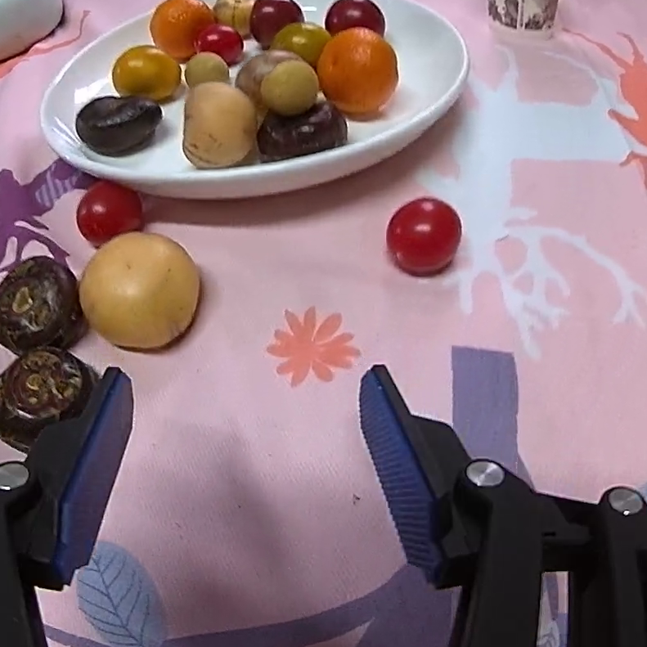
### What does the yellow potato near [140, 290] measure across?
46 mm

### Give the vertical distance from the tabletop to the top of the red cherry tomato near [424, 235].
18 mm

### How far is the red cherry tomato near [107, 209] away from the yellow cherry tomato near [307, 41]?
146 mm

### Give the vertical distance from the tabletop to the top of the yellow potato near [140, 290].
28 mm

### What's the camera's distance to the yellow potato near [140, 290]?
175 mm

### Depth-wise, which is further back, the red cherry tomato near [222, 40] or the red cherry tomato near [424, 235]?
the red cherry tomato near [222, 40]

